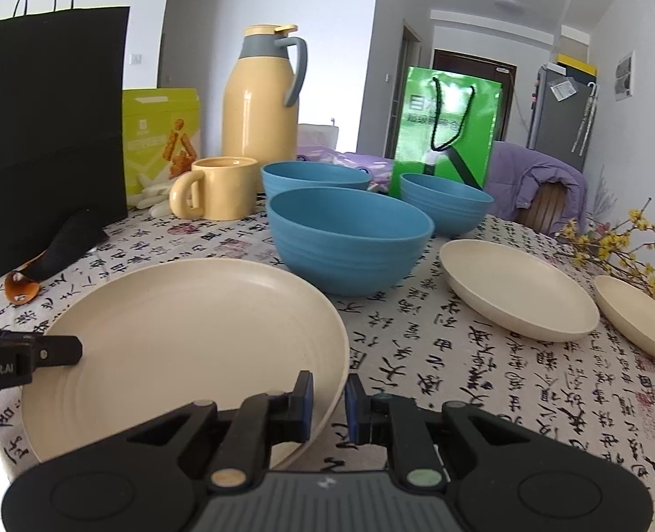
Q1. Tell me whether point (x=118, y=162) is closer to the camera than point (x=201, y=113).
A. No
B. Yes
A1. B

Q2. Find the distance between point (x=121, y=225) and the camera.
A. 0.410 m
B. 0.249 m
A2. A

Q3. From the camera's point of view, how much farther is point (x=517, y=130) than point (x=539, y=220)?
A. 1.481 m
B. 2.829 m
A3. B

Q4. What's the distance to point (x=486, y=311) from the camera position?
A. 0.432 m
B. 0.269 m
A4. B

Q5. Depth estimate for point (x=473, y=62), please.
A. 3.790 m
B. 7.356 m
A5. A

